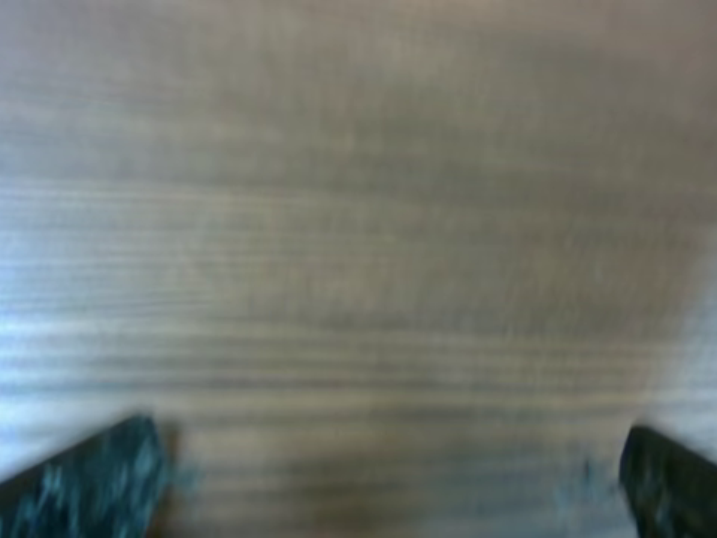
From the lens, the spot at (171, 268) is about 0.120 m away.
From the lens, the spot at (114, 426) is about 0.086 m away.
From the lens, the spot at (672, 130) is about 0.201 m away.
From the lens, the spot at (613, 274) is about 0.161 m away.
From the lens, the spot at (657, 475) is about 0.078 m away.
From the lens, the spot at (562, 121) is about 0.181 m away.
